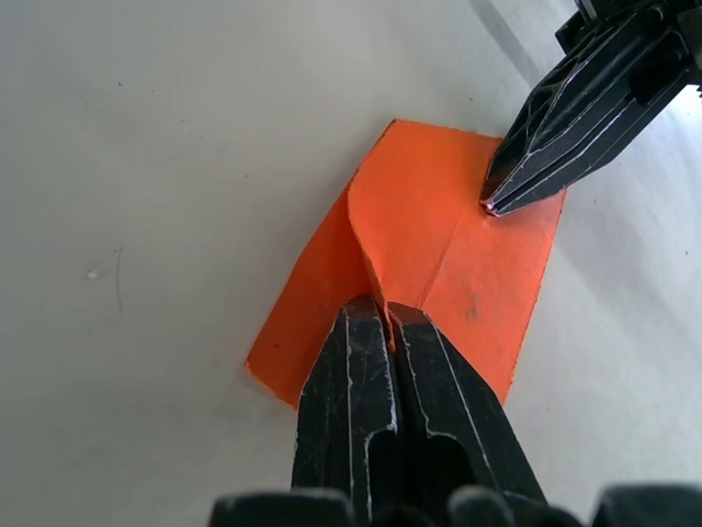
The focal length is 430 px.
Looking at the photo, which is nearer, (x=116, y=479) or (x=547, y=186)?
(x=116, y=479)

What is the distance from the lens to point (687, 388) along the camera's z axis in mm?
203

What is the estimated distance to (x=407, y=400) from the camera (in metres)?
0.066

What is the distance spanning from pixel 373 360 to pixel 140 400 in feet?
0.155

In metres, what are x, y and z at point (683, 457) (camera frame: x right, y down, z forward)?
(0.145, 0.086, 0.187)

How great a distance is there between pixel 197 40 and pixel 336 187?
0.049 metres

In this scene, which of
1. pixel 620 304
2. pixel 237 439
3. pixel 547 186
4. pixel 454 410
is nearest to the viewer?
pixel 454 410

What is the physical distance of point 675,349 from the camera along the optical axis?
0.672 feet

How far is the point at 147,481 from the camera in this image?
8.0cm

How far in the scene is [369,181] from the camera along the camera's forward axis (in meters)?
0.120

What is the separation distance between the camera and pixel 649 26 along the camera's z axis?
132 millimetres

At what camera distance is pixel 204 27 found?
107 mm

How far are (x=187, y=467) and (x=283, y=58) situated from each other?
0.335 ft

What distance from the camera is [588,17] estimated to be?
0.469 feet

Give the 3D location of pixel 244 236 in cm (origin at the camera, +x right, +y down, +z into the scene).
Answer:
(-2.5, -0.5, 10.0)

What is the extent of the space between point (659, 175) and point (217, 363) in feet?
0.850

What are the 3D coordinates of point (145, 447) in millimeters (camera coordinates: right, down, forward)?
(-39, 36, 81)

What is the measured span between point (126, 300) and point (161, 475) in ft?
0.113

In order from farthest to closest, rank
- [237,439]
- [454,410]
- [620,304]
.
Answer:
[620,304] > [237,439] > [454,410]

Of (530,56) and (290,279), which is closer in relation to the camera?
(290,279)

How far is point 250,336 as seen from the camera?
0.313 feet

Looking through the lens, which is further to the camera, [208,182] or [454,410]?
[208,182]

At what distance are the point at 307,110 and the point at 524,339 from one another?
0.099m
